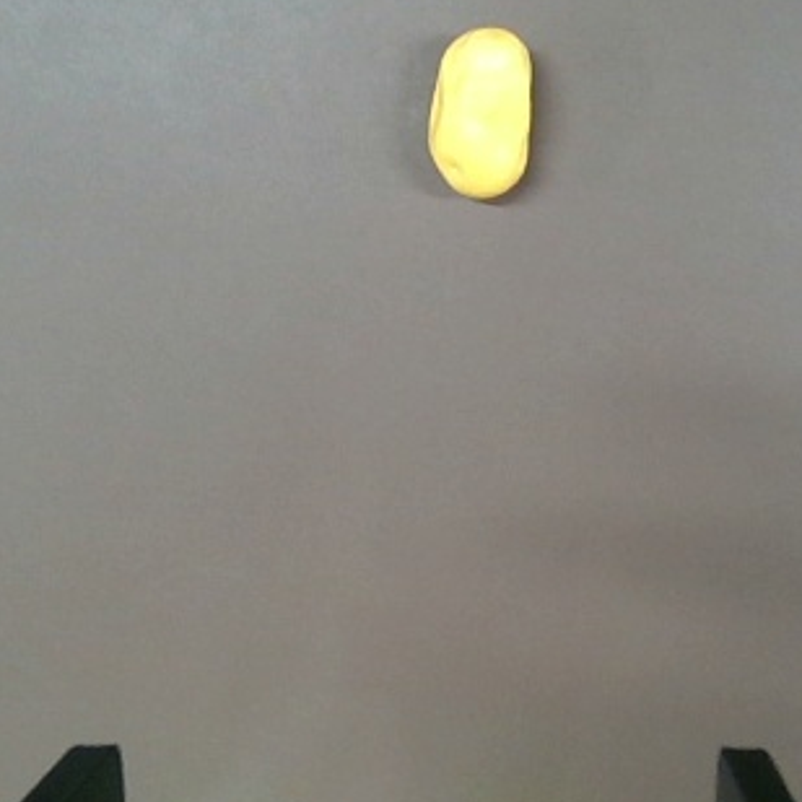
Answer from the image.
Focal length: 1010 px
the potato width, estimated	6 cm
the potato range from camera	55 cm
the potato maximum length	9 cm
